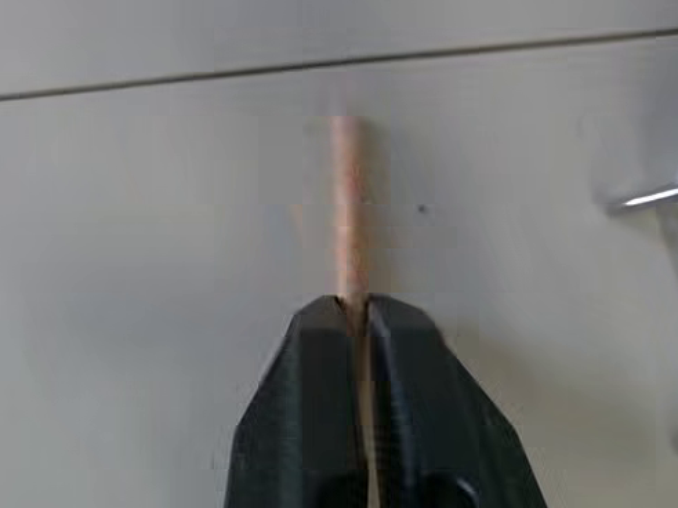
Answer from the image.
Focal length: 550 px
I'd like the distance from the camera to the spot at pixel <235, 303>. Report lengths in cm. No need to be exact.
Looks like 10 cm.
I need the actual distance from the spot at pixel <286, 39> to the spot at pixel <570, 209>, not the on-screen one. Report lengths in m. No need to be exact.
About 0.07 m apart.
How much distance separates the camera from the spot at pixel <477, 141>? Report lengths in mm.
The spot at pixel <477, 141> sits about 119 mm away.
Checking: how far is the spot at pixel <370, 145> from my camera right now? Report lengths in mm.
Roughly 115 mm from the viewpoint.
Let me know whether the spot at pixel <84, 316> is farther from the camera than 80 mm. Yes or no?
yes
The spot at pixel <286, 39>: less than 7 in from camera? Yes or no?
yes
